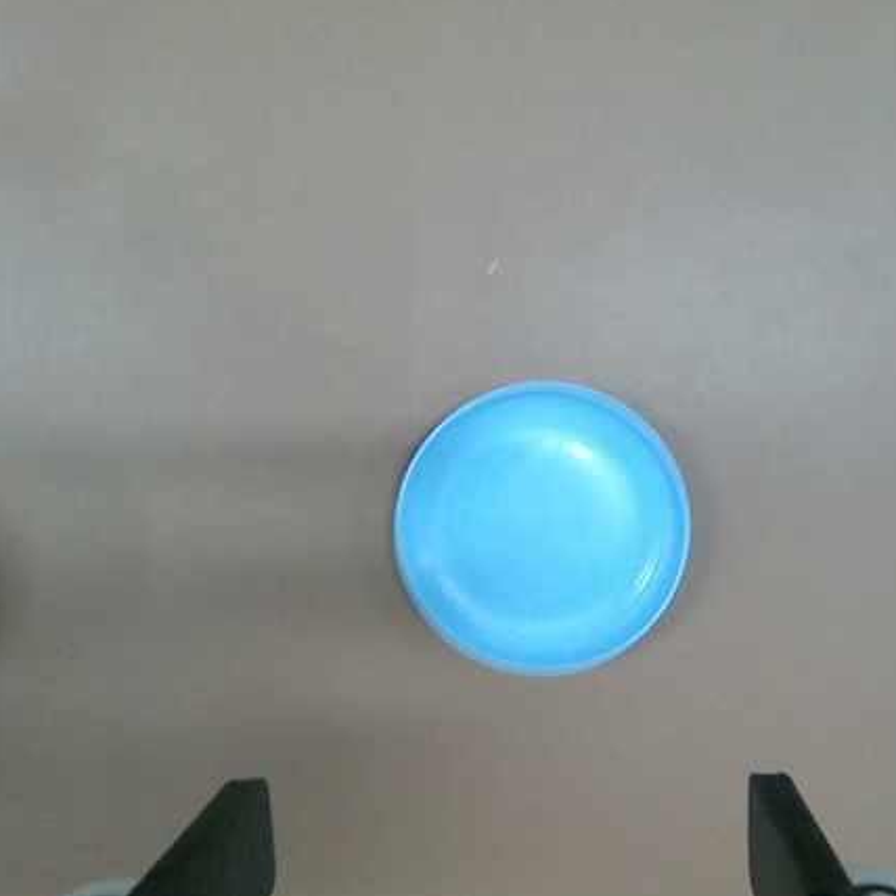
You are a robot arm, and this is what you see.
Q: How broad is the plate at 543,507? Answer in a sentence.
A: Edge to edge, the plate at 543,507 spans 19.8 centimeters.
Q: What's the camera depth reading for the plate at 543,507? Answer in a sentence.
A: Measured from the camera, the plate at 543,507 is 55.3 centimeters away.
